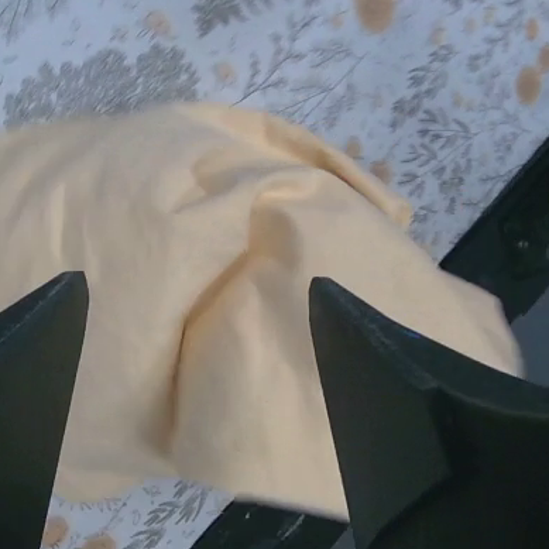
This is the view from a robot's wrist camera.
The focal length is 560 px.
Input: how far is the bare floral table covering seen at column 388, row 13 in front of gripper along the direction its pointing
A) 34.2 centimetres B) 63.6 centimetres
Output: A
Input: How far is the bare floral table covering seen at column 388, row 13 laterally from where the fingertips are?
A) left: 15.5 centimetres B) right: 15.5 centimetres
Output: B
